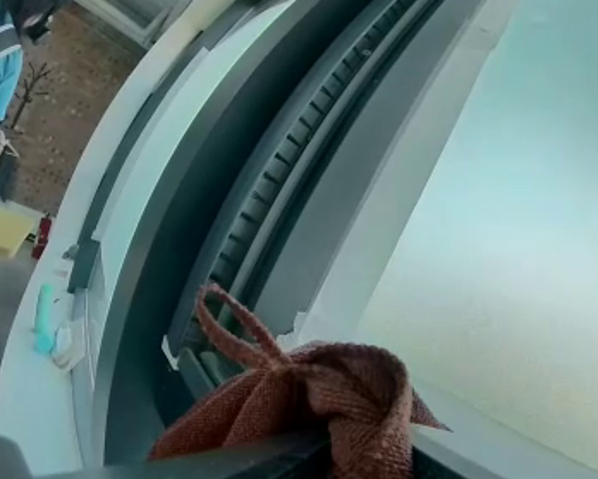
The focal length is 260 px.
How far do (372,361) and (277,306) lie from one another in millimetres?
89

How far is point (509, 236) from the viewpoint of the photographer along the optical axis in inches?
4.89

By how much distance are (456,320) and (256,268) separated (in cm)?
12.3

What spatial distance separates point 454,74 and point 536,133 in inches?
3.83

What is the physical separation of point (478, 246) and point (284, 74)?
162mm

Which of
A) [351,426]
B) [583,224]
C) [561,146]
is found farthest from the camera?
[561,146]

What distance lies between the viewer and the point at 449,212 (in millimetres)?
157

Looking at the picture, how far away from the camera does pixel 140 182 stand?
1.07 m

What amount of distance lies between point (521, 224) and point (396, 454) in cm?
14.6

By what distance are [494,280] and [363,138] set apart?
4.67 inches

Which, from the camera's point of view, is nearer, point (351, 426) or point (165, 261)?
point (351, 426)

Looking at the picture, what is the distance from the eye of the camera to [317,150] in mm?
154

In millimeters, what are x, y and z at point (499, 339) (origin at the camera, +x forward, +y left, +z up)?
(108, -109, -52)

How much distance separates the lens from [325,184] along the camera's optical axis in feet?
0.52

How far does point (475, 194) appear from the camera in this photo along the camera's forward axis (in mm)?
149

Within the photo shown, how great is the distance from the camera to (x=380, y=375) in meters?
0.08

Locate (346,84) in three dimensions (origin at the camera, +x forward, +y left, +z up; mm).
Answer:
(153, -24, 95)

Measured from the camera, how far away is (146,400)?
0.520 feet

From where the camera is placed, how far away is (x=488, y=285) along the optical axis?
0.12 metres

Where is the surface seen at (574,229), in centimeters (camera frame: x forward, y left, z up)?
(9.8, -15.3, 1.6)

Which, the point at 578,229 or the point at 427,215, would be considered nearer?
the point at 578,229

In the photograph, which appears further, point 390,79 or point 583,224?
point 390,79

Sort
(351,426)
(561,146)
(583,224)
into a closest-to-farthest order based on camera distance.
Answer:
1. (351,426)
2. (583,224)
3. (561,146)
